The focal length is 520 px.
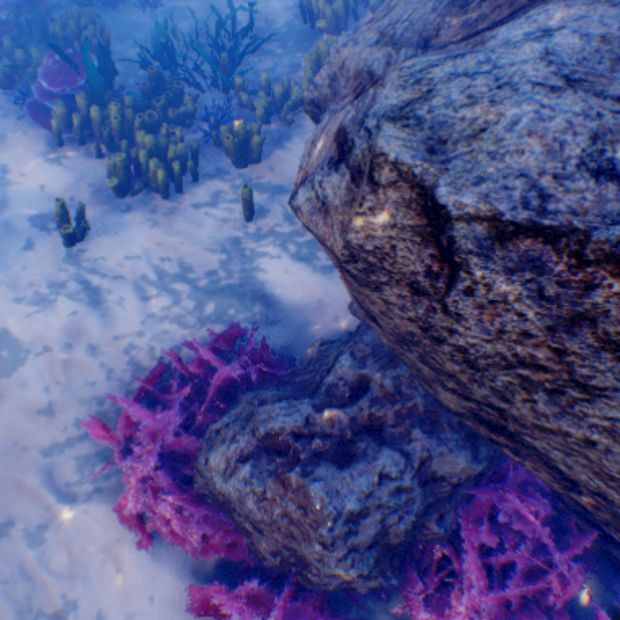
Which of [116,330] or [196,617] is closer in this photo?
[196,617]

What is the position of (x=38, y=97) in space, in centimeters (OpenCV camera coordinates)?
(-390, -305, 700)

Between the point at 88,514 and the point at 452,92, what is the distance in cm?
459

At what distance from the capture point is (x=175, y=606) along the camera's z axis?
14.8 ft

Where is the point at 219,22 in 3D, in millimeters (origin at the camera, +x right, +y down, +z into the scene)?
(-1497, -4737, 8216)

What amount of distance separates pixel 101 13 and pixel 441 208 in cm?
942

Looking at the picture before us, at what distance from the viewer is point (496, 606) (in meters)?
4.19

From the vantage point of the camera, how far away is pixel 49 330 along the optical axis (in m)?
5.51

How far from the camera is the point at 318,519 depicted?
360 cm

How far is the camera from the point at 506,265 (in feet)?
8.54

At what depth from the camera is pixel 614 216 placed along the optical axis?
2484 mm

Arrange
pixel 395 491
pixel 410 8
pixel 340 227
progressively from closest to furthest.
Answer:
pixel 340 227 → pixel 395 491 → pixel 410 8

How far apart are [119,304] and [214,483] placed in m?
2.61

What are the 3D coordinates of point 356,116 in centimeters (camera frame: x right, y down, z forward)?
(31, -131, 350)

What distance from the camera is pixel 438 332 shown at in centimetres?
306

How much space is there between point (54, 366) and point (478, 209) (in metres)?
4.59

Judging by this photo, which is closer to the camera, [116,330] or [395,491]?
[395,491]

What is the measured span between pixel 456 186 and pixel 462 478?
224 centimetres

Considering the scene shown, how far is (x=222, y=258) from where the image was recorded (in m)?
6.30

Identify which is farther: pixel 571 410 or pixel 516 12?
pixel 516 12

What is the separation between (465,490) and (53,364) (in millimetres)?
4142

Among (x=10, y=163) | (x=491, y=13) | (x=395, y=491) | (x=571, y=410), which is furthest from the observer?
(x=10, y=163)

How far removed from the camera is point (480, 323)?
2.83 m
